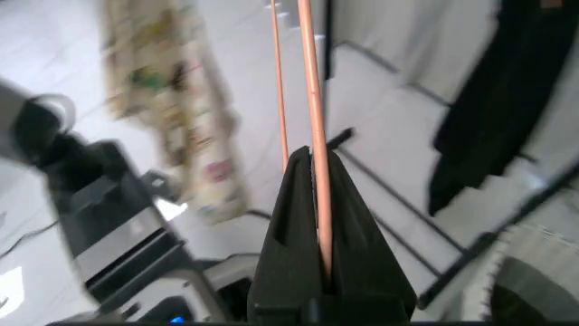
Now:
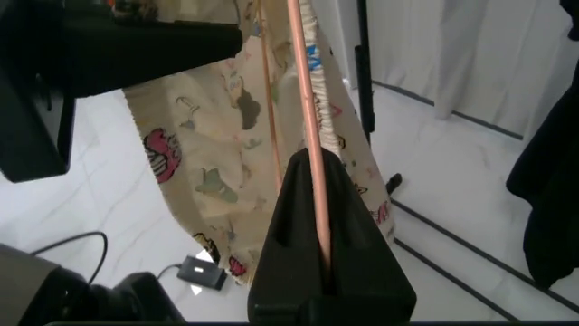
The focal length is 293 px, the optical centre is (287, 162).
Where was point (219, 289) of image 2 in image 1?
[175, 201]
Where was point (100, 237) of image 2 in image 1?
hidden
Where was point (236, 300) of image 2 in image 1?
[189, 212]
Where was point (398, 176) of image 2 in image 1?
[353, 129]
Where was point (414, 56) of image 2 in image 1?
[389, 24]
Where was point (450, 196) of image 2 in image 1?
[390, 153]
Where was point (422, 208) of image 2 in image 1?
[365, 159]
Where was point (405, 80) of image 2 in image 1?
[378, 46]
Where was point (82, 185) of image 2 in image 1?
[48, 94]
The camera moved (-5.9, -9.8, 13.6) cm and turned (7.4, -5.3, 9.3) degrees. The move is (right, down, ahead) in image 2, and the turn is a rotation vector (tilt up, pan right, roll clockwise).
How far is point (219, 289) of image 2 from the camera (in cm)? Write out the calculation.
Same point in image 1: (175, 201)
Lens distortion: small
With the camera's turn undone = (175, 201) rotated by (-7.4, 5.3, -9.3) degrees = (213, 254)
Disparity in y = 254 - 289 = -35 px
Pixels from centre = 254 - 162 = 92 px
Depth = (focal length · move down - pixels from centre · move ahead) / disparity = (293 · (-9.8) - 92 · 13.6) / (-35) = (-2871.4 - 1251.2) / (-35) = -4122.6 / (-35) = 117.8 cm
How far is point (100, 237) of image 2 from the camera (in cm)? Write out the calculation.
Same point in image 1: hidden, so can't triangulate
Estimated depth ≈ 154.3 cm
